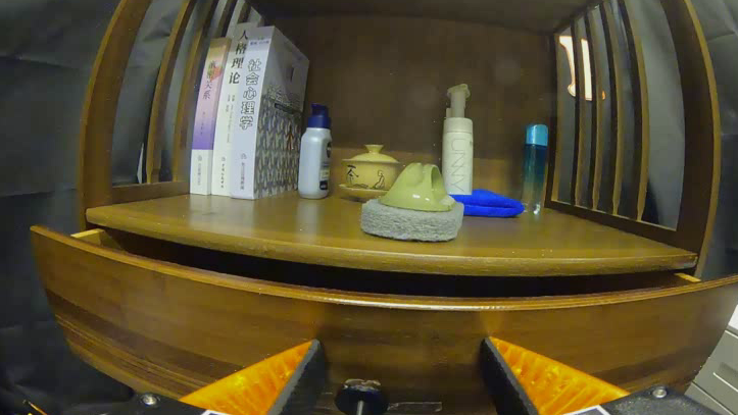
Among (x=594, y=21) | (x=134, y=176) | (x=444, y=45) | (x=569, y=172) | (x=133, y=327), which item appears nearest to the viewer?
(x=133, y=327)

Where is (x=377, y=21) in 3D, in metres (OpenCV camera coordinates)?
(0.007, -0.374, 0.503)

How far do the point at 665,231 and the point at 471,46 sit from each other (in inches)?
18.03

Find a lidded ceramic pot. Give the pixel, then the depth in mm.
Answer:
(371,170), 420 mm

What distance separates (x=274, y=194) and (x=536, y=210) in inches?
14.61

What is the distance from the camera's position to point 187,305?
0.15m

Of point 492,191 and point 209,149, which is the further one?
point 492,191

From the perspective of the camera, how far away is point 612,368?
0.435ft

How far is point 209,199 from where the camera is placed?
36.5cm

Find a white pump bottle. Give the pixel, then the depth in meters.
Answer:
(457, 145), 0.442 meters

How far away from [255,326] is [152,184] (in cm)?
28.0

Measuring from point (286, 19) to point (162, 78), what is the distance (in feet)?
1.07

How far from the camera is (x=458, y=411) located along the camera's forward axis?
0.14 m

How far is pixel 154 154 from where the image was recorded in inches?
12.49

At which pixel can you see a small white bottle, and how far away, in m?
(314, 155), 0.423 m

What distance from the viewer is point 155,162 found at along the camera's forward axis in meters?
0.32

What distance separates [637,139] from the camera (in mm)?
261

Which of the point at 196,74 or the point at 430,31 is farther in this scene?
the point at 430,31

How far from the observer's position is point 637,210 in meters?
0.27

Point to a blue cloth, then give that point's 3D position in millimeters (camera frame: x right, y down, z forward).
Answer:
(490, 204), at (141, -4, 373)

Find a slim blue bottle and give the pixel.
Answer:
[534,165]

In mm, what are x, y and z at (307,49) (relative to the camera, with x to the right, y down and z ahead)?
(-114, -317, 521)
